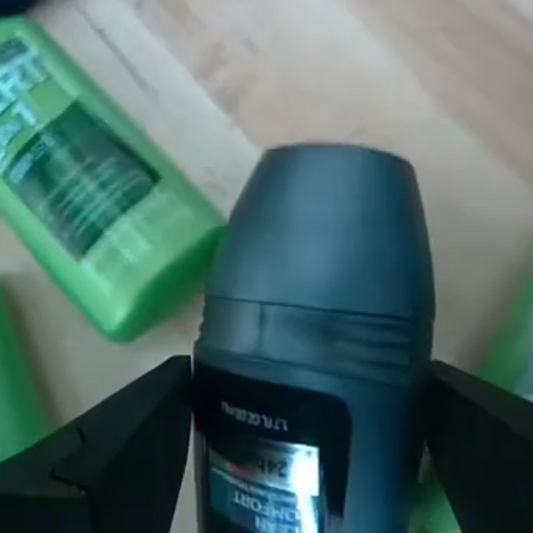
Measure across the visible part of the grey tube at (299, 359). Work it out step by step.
Actual size ≈ 4.1 cm
Edges: (194, 352), (425, 369)
Size in the image = √((425 − 194)² + (369 − 352)²) = 232 px
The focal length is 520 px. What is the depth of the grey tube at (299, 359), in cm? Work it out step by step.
Depth = focal length × actual size ÷ size in the image = 520 × 4.1 ÷ 232 = 9.2 cm
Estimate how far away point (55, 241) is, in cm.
11.0
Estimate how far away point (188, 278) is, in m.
0.113
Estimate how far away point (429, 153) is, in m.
0.132
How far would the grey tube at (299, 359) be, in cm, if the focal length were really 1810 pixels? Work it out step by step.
Depth = focal length × actual size ÷ size in the image = 1810 × 4.1 ÷ 232 = 32.0 cm
